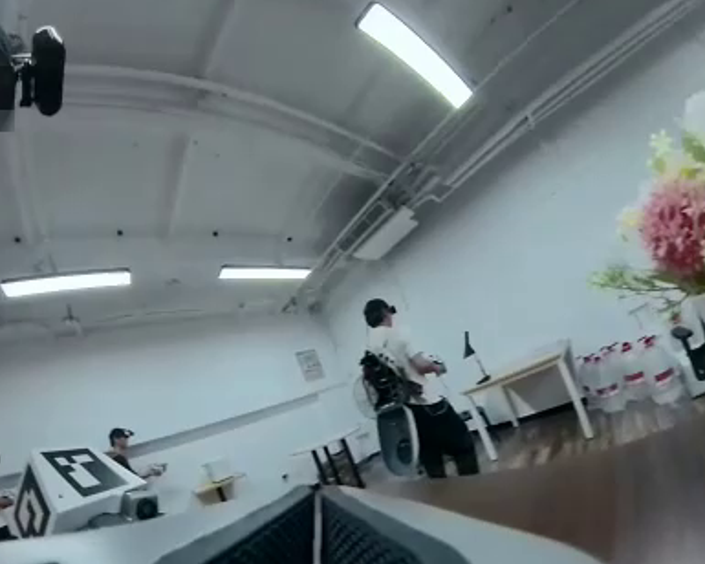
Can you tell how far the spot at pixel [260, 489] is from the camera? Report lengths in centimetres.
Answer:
274.9 centimetres
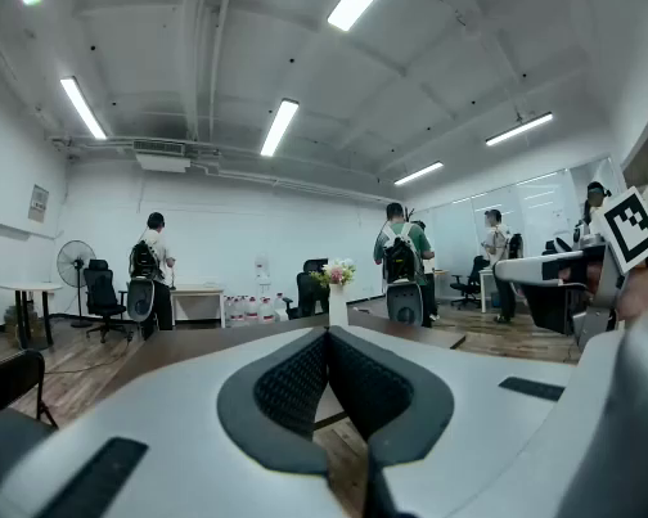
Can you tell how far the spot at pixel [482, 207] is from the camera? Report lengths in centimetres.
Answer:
341.0 centimetres
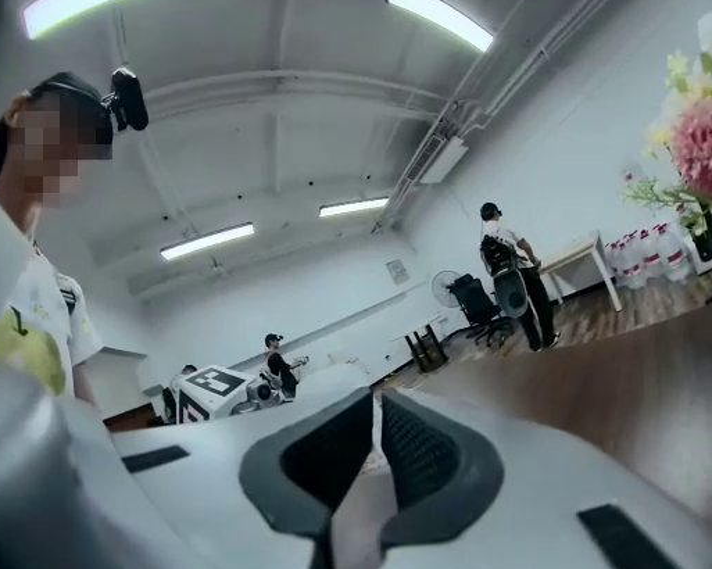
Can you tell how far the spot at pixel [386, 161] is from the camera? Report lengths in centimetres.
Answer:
309.4 centimetres
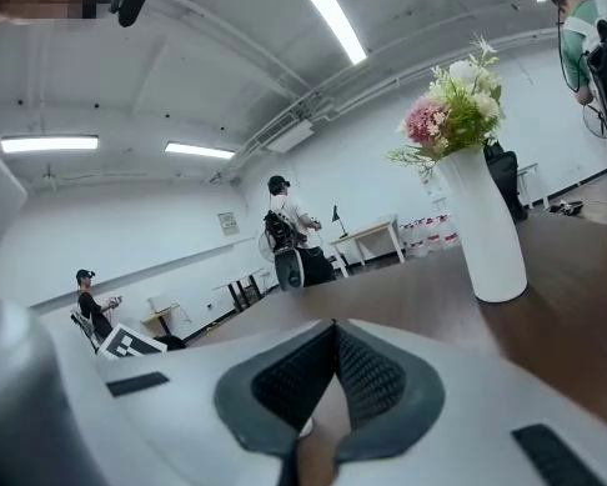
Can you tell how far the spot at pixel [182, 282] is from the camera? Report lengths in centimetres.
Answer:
320.8 centimetres
